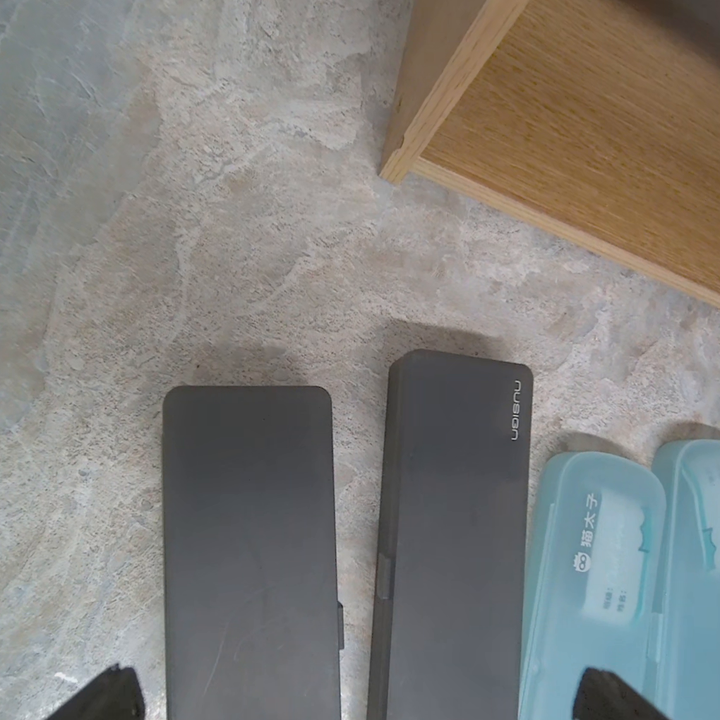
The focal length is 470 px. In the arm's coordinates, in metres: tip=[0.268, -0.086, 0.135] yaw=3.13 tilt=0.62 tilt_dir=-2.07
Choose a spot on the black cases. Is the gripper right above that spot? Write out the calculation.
Black cases: pixel (252, 562)
Where the gripper would land: (283, 568)
Gap right in the picture ~ -0.013 m
Gap up in the picture ~ 0.004 m
Picture right, in the arm's axes = (cos(yaw), sin(yaw)) = (cos(3.13), sin(3.13)) = (-1.000, 0.012)
Picture up, in the arm's axes = (-sin(yaw), cos(yaw)) = (-0.012, -1.000)
Move = gap right * picture right + gap up * picture up = -0.013 * (-1.000, 0.012) + 0.004 * (-0.012, -1.000) = (0.013, -0.004) m
New position = tip + move = (0.268, -0.086) + (0.013, -0.004) = (0.281, -0.090) m
Distance to move = sqrt(0.013**2 + (-0.004)**2) = 0.014 m
Lined up (within 0.02 m)? 0.014 < 0.02, so yes
